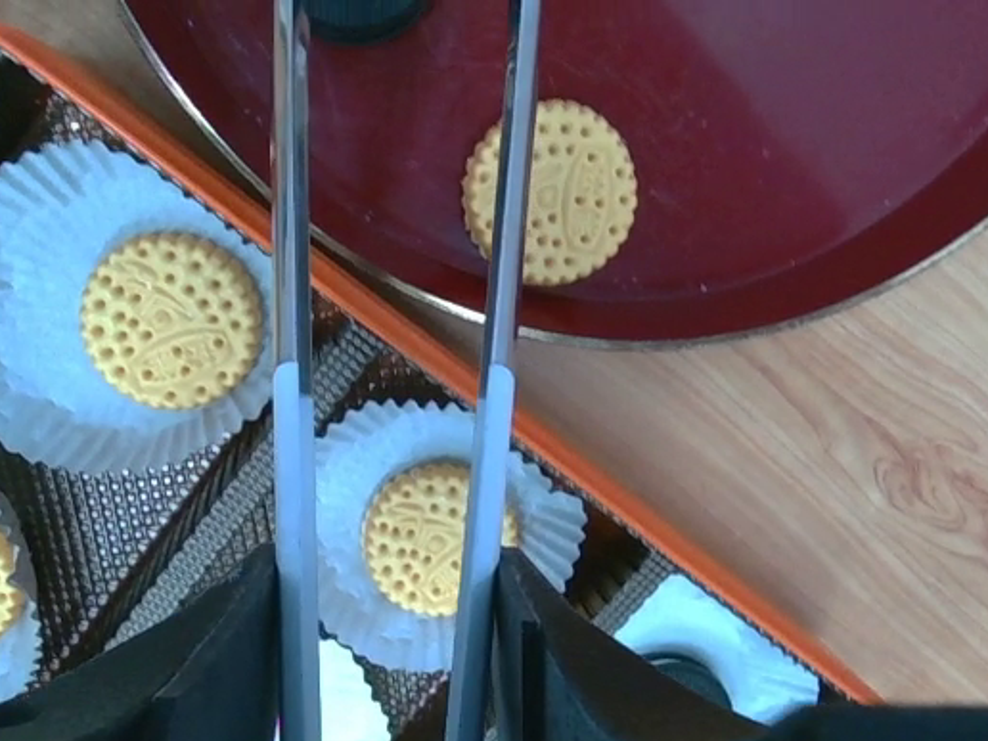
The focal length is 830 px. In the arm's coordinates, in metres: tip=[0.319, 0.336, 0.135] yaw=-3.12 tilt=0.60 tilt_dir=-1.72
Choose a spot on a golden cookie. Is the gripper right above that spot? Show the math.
Golden cookie: pixel (169, 297)
Going straight down, the gripper lands at: (366, 434)
Offset right in the image ≈ -0.052 m
Offset up in the image ≈ 0.040 m
Image right, in the arm's axes = (cos(yaw), sin(yaw)) = (cos(-3.12), sin(-3.12)) = (-1.000, -0.022)
Image up, in the arm's axes = (-sin(yaw), cos(yaw)) = (0.022, -1.000)
Move = offset right * image right + offset up * image up = -0.052 * (-1.000, -0.022) + 0.040 * (0.022, -1.000) = (0.053, -0.039) m
Target = tip + move = (0.319, 0.336) + (0.053, -0.039) = (0.372, 0.297) m
Distance to move = sqrt(0.053^2 + (-0.039)^2) = 0.066 m
Lined up (within 0.02 m)? 0.066 >= 0.02, so no
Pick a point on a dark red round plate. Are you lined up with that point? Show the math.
Dark red round plate: pixel (839, 125)
Going straight down, the gripper lands at: (366, 434)
Offset right in the image ≈ 0.140 m
Offset up in the image ≈ 0.087 m
Image right, in the arm's axes = (cos(yaw), sin(yaw)) = (cos(-3.12), sin(-3.12)) = (-1.000, -0.022)
Image up, in the arm's axes = (-sin(yaw), cos(yaw)) = (0.022, -1.000)
Move = offset right * image right + offset up * image up = 0.140 * (-1.000, -0.022) + 0.087 * (0.022, -1.000) = (-0.138, -0.090) m
Target = tip + move = (0.319, 0.336) + (-0.138, -0.090) = (0.181, 0.246) m
Distance to move = sqrt((-0.138)^2 + (-0.090)^2) = 0.165 m
Lined up (within 0.02 m)? 0.165 >= 0.02, so no
